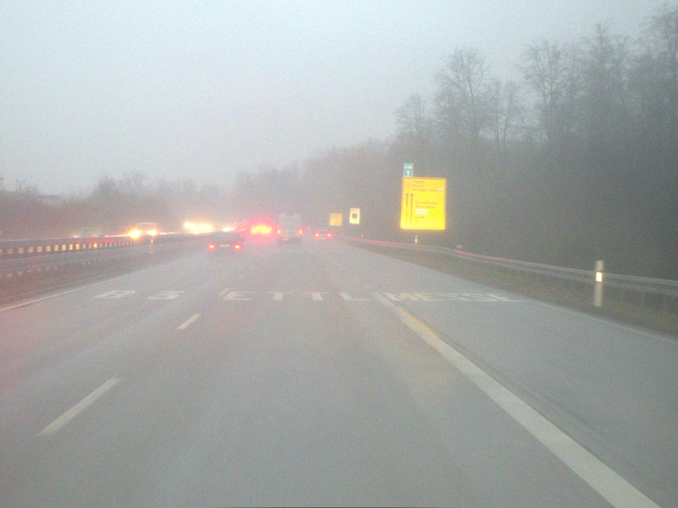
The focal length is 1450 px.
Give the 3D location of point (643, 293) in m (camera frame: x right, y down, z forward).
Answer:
(6.22, 0.79, 29.75)

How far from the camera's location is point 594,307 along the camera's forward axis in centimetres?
2975

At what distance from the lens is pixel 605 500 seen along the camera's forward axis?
8.43 m

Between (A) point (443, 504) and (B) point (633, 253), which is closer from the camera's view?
(A) point (443, 504)

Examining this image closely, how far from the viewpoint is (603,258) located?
29.8m

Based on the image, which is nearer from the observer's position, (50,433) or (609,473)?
(609,473)

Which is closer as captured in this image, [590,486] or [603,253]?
[590,486]

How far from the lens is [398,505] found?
789 cm

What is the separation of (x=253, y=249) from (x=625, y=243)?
40131 mm

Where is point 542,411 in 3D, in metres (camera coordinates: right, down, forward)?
(1.69, 1.30, 12.07)

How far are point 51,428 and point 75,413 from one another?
0.81 meters

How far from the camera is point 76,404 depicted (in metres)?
12.0

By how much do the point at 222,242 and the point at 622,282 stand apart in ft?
133

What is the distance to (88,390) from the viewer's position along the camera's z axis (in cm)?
1352

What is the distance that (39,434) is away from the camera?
35.5ft

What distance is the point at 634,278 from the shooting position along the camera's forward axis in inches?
1174

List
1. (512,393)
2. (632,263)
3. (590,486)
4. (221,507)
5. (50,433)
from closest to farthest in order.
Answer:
(221,507) → (590,486) → (50,433) → (512,393) → (632,263)

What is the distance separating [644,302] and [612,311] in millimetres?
671

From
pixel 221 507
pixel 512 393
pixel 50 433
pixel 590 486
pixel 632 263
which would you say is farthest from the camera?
pixel 632 263

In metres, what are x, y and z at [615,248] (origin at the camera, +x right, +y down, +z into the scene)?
(5.67, -0.11, 29.83)

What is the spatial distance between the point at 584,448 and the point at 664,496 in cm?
165

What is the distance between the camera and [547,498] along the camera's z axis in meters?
8.26

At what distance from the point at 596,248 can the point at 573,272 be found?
68cm
